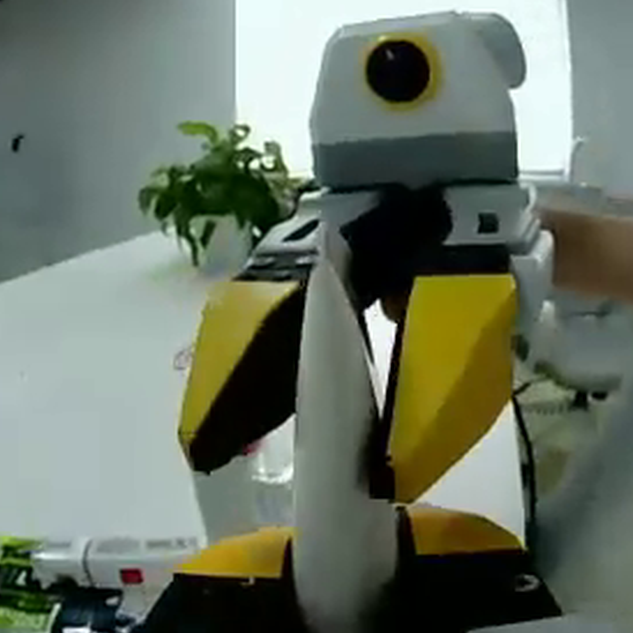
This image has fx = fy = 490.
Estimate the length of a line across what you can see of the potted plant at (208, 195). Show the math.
Actual span ≈ 31.1 cm
Edge pixels: (172, 232), (264, 140)
Span in the image = √((264 − 172)² + (232 − 140)²) = 130 px
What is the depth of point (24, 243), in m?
3.034
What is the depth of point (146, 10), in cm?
248.1
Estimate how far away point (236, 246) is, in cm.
111.8
